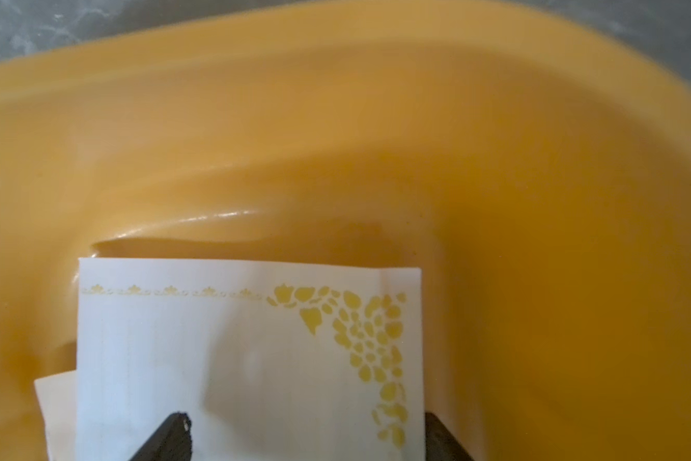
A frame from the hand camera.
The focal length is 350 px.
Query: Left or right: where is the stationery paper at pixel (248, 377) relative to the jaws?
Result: Pretty sure it's left.
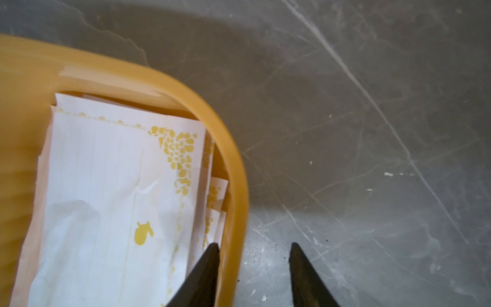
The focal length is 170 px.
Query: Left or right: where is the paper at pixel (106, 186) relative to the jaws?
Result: Pretty sure it's left.
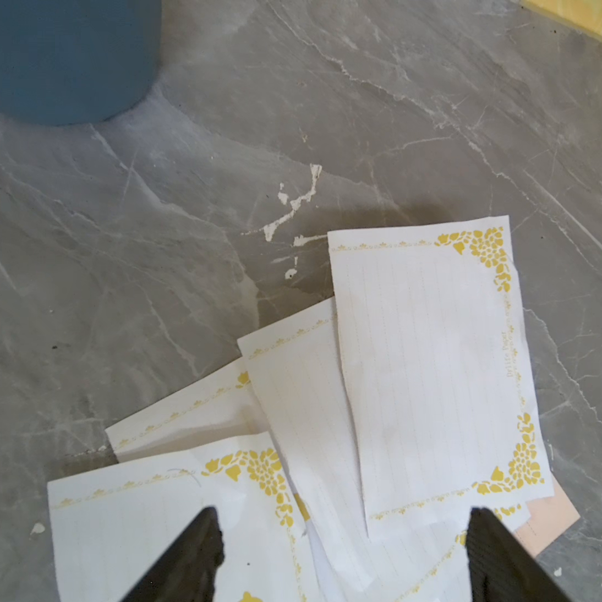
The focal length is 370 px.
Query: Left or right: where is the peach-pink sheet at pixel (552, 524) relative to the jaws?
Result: Pretty sure it's right.
